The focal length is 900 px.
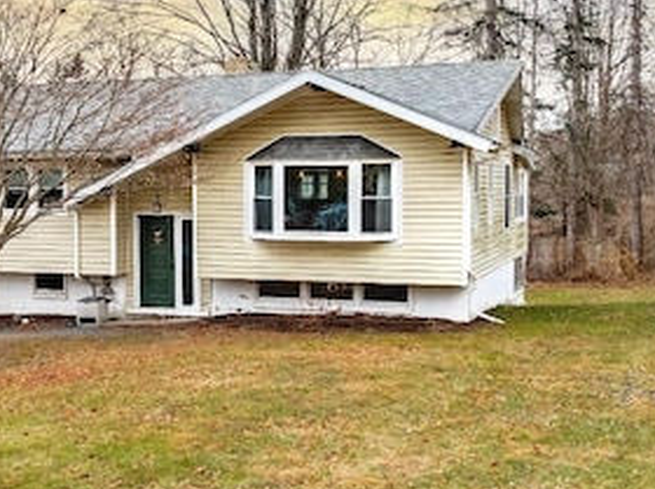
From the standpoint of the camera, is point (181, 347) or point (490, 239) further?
point (490, 239)

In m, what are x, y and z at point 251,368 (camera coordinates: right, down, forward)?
(-0.99, 1.57, 11.41)

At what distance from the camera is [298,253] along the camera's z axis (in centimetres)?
1603

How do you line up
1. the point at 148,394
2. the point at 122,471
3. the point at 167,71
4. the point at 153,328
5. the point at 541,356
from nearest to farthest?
1. the point at 122,471
2. the point at 148,394
3. the point at 541,356
4. the point at 153,328
5. the point at 167,71

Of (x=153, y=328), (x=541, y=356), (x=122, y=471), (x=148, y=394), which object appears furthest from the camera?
(x=153, y=328)

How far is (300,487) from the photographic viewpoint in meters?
6.73

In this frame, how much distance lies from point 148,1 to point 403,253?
14.8 m

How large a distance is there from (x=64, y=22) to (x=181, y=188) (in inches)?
155

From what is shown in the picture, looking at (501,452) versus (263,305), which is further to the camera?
(263,305)

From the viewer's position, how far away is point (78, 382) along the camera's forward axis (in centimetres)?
1047

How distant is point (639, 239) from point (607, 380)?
59.0ft

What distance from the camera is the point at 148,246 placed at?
17.7 meters

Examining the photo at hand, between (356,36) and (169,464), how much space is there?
25317 millimetres

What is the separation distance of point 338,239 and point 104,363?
503 cm

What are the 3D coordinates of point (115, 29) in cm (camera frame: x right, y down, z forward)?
(-410, -415, 1700)

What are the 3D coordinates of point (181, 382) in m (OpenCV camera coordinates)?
(-1.73, 1.62, 10.45)

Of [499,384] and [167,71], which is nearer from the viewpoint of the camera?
[499,384]

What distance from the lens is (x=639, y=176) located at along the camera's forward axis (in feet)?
91.6

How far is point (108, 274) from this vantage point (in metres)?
17.4

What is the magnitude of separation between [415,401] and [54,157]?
31.5 ft

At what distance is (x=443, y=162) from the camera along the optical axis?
50.5 feet

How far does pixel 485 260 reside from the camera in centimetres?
1702

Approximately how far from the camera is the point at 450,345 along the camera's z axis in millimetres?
13628
